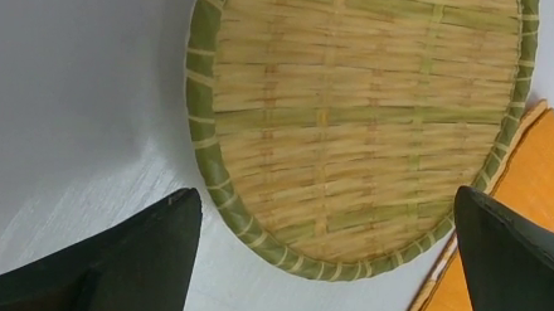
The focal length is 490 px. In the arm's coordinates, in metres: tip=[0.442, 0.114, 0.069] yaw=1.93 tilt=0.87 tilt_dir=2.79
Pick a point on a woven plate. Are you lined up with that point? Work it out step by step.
Woven plate: pixel (361, 45)
Going straight down, the gripper lands at: (264, 170)
Error right in the image ≈ 0.048 m
Error up in the image ≈ 0.042 m
Image right, in the arm's axes = (cos(yaw), sin(yaw)) = (cos(1.93), sin(1.93)) = (-0.352, 0.936)
Image up, in the arm's axes = (-sin(yaw), cos(yaw)) = (-0.936, -0.352)
Move = error right · image right + error up · image up = 0.048 · (-0.352, 0.936) + 0.042 · (-0.936, -0.352) = (-0.056, 0.030) m
New position = tip + move = (0.442, 0.114) + (-0.056, 0.030) = (0.386, 0.144) m
Distance to move = √((-0.056)² + 0.030²) = 0.064 m
Lined up (within 0.02 m)? 0.064 ≥ 0.02, so no
